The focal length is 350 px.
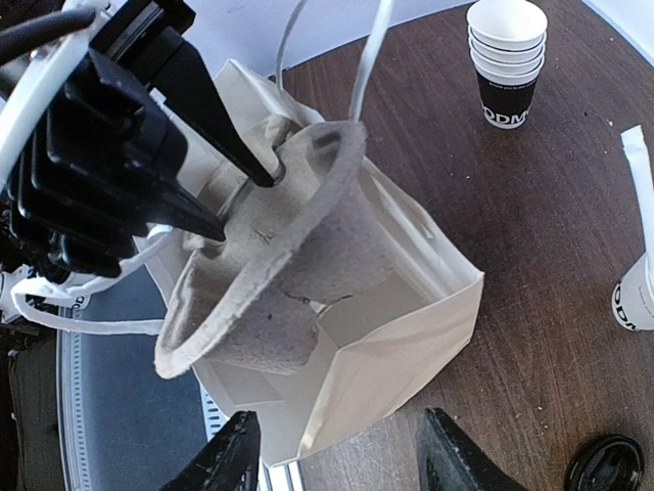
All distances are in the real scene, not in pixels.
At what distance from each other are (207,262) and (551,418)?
351 mm

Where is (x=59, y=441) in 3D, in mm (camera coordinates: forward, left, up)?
(494, 580, -422)

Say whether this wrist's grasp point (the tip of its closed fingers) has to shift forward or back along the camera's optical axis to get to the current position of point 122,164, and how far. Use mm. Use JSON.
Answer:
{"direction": "back", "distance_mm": 44}

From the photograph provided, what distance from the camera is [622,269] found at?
0.29 metres

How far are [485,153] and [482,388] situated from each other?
0.927 ft

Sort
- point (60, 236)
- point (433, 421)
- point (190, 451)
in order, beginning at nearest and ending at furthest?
point (60, 236) → point (433, 421) → point (190, 451)

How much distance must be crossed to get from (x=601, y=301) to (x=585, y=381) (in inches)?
3.46

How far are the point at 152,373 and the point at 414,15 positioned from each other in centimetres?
78.6

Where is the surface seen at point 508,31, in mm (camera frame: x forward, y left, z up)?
(275, -179, 214)

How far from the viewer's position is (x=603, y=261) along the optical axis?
12.12 inches

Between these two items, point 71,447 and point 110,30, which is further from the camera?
point 71,447

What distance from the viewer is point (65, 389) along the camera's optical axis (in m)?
0.53

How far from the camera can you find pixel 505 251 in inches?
14.04

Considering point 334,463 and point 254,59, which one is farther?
point 254,59

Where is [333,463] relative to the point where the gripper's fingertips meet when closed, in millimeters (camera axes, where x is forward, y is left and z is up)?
(243, 0, -193)

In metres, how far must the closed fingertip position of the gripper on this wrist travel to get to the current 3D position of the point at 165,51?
0.14

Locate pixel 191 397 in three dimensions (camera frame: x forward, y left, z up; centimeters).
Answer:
(42.6, 19.6, -21.5)

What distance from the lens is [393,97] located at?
19.35 inches

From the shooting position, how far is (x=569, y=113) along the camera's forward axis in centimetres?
38.1

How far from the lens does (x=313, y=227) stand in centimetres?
8.2

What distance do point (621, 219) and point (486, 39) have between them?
0.854 feet

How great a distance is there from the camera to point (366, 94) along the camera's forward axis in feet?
1.69

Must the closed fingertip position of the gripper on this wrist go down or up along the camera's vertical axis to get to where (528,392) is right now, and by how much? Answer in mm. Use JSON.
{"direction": "down", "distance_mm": 99}

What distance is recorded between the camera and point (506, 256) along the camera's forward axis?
35.4cm

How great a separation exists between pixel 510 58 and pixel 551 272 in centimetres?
23.3

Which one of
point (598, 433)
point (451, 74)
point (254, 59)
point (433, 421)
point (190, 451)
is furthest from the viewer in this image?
point (254, 59)

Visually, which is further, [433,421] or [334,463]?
[334,463]
